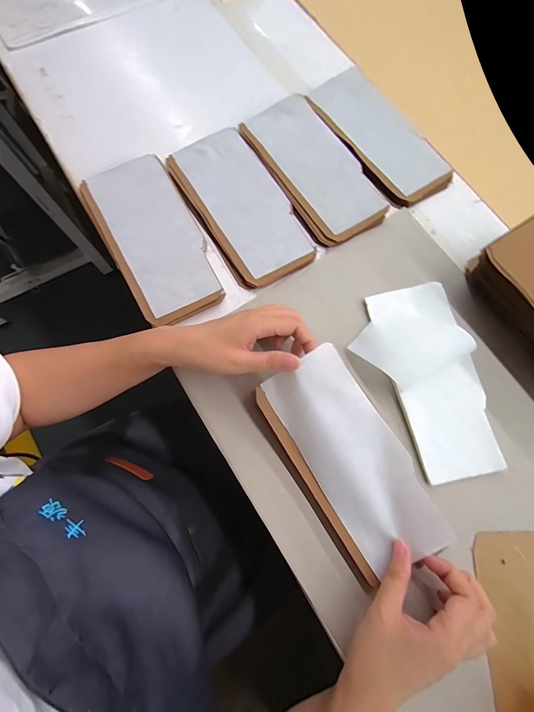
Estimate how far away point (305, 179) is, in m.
0.416
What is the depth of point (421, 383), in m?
0.334
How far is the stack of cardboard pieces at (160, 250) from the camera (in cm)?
38.8
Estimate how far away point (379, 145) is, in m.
0.429
